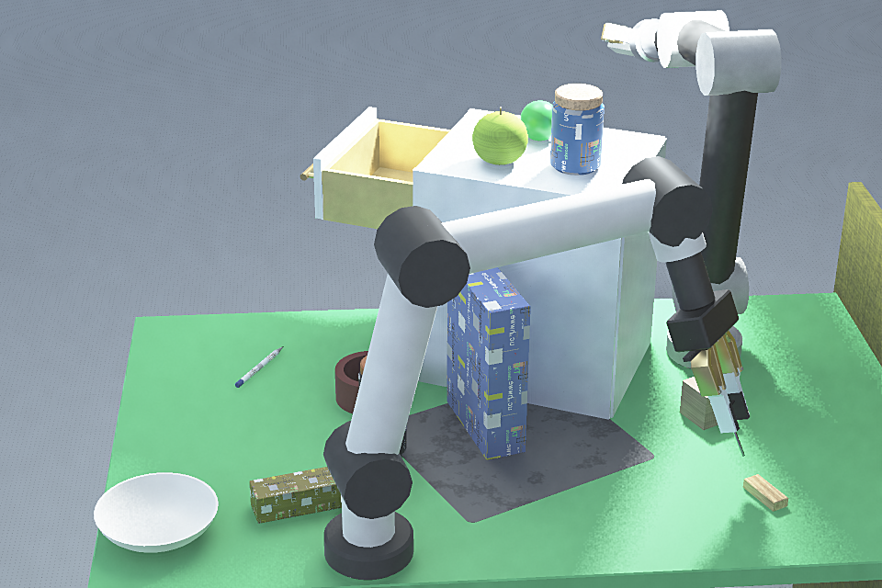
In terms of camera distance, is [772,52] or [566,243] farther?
[772,52]

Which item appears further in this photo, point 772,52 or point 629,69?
point 629,69

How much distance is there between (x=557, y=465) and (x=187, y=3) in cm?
417.0

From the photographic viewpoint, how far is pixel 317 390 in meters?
2.33

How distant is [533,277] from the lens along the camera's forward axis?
219.7 cm

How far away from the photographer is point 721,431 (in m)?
2.08

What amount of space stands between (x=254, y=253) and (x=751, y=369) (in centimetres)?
205.2

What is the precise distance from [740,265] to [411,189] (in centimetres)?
50.3

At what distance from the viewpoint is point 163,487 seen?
2.08m

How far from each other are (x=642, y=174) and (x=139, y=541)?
78.0cm

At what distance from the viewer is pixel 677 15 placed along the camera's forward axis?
2.49m

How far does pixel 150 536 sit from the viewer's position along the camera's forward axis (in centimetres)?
201.3

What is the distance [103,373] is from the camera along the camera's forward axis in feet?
12.00

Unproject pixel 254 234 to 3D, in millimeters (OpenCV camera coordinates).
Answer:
(-497, -158, 4281)

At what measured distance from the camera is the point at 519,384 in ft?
6.99

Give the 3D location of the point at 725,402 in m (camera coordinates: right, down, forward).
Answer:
(0.365, 0.140, 2.060)

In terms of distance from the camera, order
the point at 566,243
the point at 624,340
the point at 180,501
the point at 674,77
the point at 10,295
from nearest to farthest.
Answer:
the point at 566,243, the point at 180,501, the point at 624,340, the point at 10,295, the point at 674,77
